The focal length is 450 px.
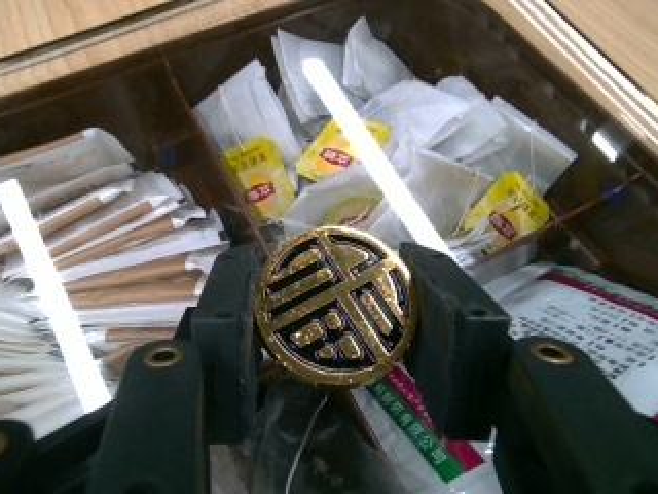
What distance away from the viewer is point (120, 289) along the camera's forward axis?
0.139 meters

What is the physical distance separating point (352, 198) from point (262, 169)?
41mm

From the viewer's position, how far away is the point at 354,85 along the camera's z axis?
190 mm

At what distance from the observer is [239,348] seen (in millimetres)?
72

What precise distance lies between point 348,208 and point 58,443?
4.43 inches

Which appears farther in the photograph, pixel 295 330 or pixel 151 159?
pixel 151 159

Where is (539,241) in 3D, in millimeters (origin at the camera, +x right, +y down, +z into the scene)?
(73, -2, 163)

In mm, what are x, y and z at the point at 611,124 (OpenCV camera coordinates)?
(98, -43, 163)

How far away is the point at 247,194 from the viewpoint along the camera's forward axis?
0.176 metres

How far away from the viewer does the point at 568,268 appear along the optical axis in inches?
7.11

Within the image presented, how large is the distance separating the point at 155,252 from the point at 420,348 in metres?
0.100

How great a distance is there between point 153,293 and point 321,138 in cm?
8.7

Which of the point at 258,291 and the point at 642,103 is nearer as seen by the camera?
the point at 258,291

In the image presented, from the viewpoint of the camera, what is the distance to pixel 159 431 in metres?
0.052

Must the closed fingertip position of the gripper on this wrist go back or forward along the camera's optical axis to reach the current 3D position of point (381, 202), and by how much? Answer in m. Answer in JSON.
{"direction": "forward", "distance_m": 0.043}

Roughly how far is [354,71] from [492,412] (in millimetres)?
154

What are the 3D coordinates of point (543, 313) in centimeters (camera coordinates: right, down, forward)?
(7.2, 2.3, 15.8)

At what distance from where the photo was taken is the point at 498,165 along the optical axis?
183 millimetres

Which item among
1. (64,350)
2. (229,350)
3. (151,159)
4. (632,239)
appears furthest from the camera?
(151,159)

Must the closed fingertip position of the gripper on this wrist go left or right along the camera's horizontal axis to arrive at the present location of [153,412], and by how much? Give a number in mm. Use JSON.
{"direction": "left", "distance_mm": 22}

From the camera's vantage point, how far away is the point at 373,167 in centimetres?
15.3

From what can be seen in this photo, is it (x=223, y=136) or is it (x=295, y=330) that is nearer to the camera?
(x=295, y=330)

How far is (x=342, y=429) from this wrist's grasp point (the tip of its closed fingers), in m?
0.041

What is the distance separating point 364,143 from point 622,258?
106mm

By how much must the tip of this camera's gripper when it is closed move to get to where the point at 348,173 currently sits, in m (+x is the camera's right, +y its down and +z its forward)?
(0.007, -0.031, 0.037)

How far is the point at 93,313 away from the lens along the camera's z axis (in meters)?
0.130

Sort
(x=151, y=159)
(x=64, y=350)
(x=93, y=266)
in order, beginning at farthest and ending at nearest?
(x=151, y=159), (x=93, y=266), (x=64, y=350)
